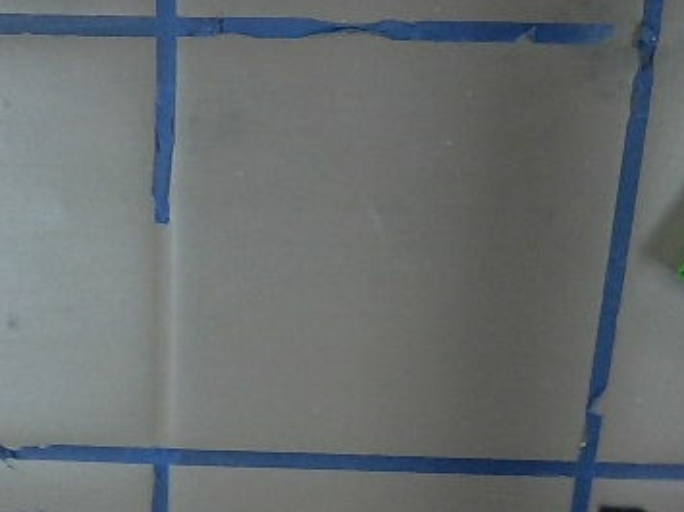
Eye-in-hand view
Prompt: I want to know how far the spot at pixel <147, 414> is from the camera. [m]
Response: Close to 0.497 m.

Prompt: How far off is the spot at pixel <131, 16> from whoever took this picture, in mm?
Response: Looks like 428 mm.

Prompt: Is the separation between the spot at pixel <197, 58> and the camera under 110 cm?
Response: yes

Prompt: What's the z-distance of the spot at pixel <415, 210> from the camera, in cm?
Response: I'd say 47.1 cm.

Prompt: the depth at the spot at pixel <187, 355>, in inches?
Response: Looks like 19.2 in.

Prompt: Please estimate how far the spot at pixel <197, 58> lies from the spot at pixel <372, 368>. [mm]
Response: Somewhere around 192 mm.

